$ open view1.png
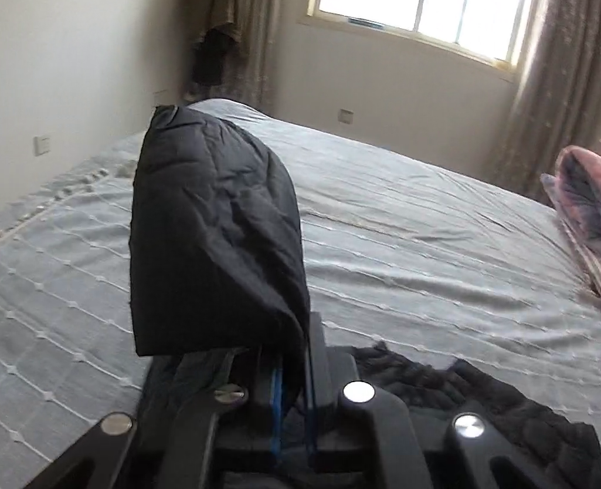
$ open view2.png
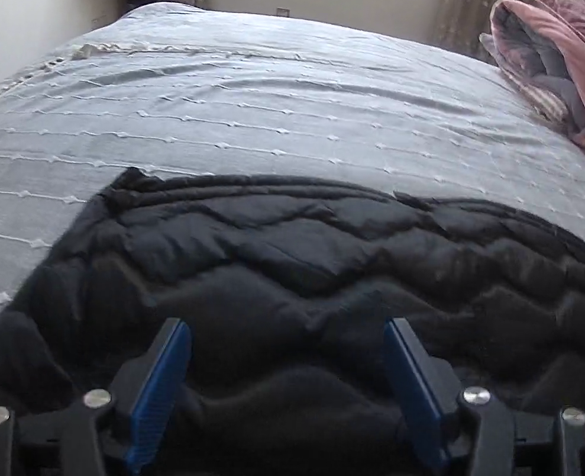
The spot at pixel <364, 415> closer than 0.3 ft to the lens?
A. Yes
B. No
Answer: B. No
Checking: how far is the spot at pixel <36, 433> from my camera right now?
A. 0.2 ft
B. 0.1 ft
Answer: A. 0.2 ft
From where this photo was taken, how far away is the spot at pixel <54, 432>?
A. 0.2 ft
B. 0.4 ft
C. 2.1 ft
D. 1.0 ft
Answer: A. 0.2 ft
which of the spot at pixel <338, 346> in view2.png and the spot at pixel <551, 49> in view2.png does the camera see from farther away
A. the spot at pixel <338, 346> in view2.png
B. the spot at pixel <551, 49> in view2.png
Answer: B. the spot at pixel <551, 49> in view2.png
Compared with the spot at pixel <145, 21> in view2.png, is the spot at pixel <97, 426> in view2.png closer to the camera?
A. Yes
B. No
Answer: A. Yes
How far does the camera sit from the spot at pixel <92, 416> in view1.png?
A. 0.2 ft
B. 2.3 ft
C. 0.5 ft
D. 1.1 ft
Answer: D. 1.1 ft
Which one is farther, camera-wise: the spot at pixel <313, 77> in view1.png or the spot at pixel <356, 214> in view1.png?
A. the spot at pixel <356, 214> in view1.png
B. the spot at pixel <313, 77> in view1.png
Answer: B. the spot at pixel <313, 77> in view1.png
